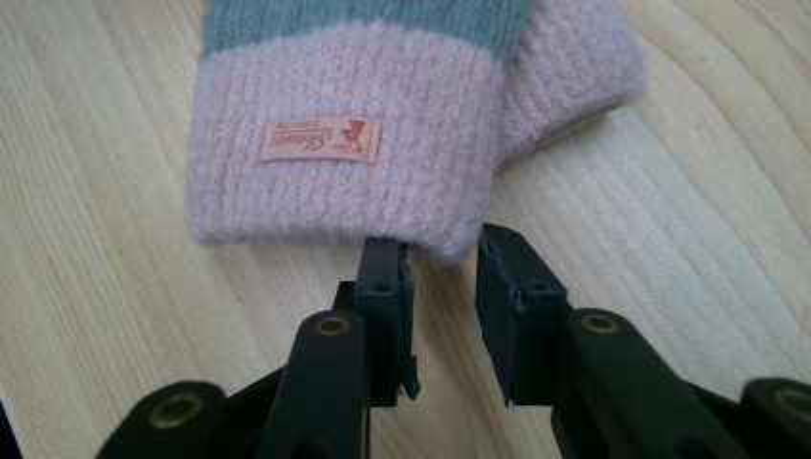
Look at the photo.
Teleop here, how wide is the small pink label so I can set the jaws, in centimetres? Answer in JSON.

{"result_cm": 1.0}

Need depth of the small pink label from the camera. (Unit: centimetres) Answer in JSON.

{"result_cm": 10.2}

